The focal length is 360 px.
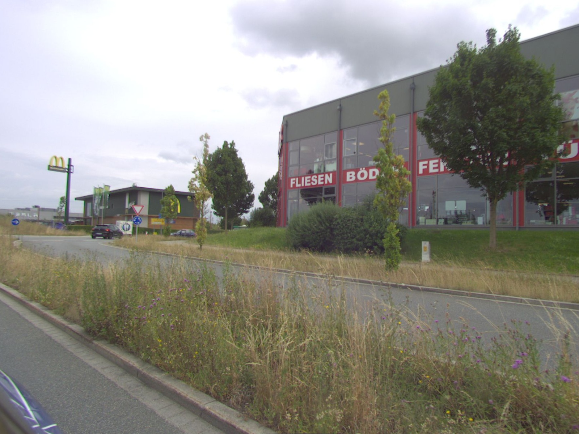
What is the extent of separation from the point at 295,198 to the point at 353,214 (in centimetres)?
1475

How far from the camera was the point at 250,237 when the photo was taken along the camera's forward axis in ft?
90.6

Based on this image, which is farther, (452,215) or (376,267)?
(452,215)

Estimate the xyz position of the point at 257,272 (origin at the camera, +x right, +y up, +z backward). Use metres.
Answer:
(-1.04, -1.77, -11.92)

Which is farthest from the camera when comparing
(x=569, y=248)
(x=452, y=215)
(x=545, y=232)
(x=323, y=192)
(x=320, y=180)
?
(x=323, y=192)

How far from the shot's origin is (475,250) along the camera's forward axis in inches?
628

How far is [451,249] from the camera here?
17073 mm

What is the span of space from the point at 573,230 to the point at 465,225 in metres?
5.76

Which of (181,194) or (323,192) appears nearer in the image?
(323,192)

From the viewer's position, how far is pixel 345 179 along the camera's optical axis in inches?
1161

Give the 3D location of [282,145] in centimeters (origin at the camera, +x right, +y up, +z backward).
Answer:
(-65, 677, -3539)

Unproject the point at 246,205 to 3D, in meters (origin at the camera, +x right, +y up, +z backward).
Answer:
(-5.24, 1.35, -44.71)

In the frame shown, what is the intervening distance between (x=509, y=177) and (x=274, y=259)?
10603 mm

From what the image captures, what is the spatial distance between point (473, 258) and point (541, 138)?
5.24 m

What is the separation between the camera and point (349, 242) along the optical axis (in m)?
18.5

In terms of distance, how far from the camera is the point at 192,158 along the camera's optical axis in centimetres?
1884

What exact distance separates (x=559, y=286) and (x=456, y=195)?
21278 mm

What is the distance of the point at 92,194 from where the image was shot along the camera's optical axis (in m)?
80.2

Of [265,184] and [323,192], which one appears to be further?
[265,184]

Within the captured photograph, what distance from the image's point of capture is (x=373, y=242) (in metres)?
17.7

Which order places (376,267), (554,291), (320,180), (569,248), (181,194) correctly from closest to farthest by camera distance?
(554,291)
(376,267)
(569,248)
(320,180)
(181,194)

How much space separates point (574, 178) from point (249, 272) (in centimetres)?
1805

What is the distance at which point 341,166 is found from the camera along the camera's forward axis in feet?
98.3
